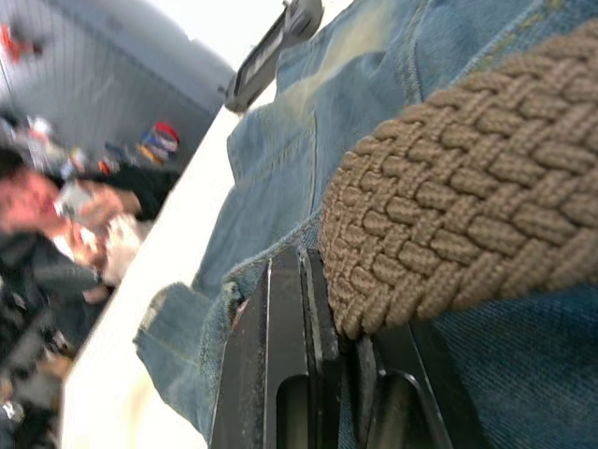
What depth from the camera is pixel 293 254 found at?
0.08 metres

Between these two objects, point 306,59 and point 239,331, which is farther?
point 306,59

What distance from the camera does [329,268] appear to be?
7.1cm

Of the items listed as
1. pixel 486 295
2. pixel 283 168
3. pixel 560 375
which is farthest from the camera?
pixel 283 168

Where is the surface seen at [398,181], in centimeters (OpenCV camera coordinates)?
(1.6, -0.7, 6.0)

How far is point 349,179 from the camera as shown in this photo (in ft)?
0.23

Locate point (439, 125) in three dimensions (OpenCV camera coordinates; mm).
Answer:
(23, -16, 59)

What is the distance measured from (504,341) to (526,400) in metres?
0.01

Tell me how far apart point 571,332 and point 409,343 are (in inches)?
1.64

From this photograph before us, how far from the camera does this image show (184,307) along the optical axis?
26.0 centimetres

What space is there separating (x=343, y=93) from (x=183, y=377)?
7.87 inches

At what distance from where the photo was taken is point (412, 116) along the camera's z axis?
63 mm

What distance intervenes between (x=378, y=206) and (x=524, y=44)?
78 mm

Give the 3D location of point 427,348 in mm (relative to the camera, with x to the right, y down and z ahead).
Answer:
(22, 22, 63)

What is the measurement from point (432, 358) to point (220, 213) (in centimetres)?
28.5

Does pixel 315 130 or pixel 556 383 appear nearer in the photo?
pixel 556 383

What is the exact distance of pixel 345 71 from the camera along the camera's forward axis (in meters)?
0.21

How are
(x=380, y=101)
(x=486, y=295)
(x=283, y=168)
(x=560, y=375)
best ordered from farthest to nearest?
(x=283, y=168) > (x=380, y=101) > (x=560, y=375) > (x=486, y=295)

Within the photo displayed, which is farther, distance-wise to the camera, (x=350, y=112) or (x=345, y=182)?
(x=350, y=112)

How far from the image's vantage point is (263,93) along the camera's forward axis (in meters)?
0.54

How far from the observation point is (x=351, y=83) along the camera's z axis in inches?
8.10

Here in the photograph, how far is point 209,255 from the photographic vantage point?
0.31 meters

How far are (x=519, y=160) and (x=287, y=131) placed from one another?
237 millimetres
